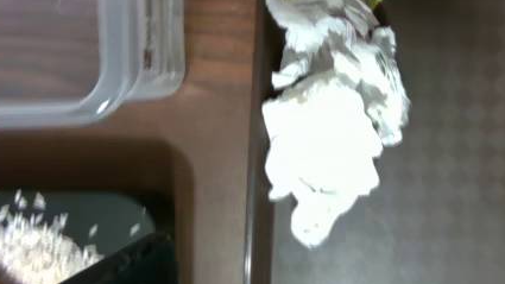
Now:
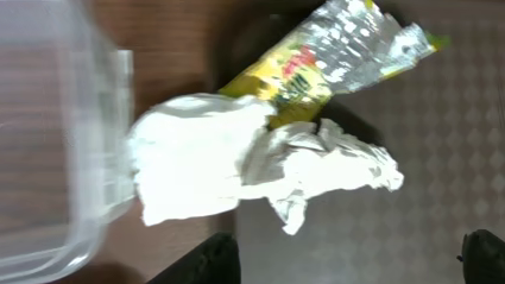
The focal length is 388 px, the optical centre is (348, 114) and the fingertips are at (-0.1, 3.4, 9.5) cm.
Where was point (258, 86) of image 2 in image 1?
out of view
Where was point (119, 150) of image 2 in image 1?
[167, 24]
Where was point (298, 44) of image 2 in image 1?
out of view
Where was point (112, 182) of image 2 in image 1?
[152, 47]
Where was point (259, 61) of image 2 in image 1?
out of view
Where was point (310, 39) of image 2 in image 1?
out of view
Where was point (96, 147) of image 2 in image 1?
[138, 10]
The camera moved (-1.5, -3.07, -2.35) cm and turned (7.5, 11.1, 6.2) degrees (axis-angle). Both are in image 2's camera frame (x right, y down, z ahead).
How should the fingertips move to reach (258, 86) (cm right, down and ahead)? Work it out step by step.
In image 1: out of view, so can't triangulate
Depth by eye ≈ 25.1 cm
Right of the camera = (x - centre x) · depth / focal length = (258 - 348) · 25.1 / 388 = -5.8 cm
Down from the camera = (y - centre y) · depth / focal length = (86 - 114) · 25.1 / 388 = -1.8 cm
From the fingertips = (right, down, depth) - fingertips = (-5.8, -1.8, 25.1) - (-0.1, 3.4, 9.5) = (-5.7, -5.2, 15.6) cm
Between the fingers? no
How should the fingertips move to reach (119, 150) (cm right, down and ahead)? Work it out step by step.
In image 1: (167, 24)
Lens distortion: small
Without the rotation = (167, 24) rotated by (-7.5, -11.1, -6.2) degrees = (63, 95)
Shift in x = 63 - 119 = -56 px
Pixels from centre = 63 - 348 = -285 px
Depth = (focal length · move right - pixels from centre · move ahead) / shift = (388 · (-1.5) - (-285) · (-2.35)) / (-56) = (-582 - 669.75) / (-56) = -1251.75 / (-56) = 22.4 cm
Right of the camera = (x - centre x) · depth / focal length = (119 - 348) · 22.4 / 388 = -13.2 cm
Down from the camera = (y - centre y) · depth / focal length = (150 - 114) · 22.4 / 388 = 2.1 cm
From the fingertips = (right, down, depth) - fingertips = (-13.2, 2.1, 22.4) - (-0.1, 3.4, 9.5) = (-13.1, -1.3, 12.9) cm
Between the fingers? no
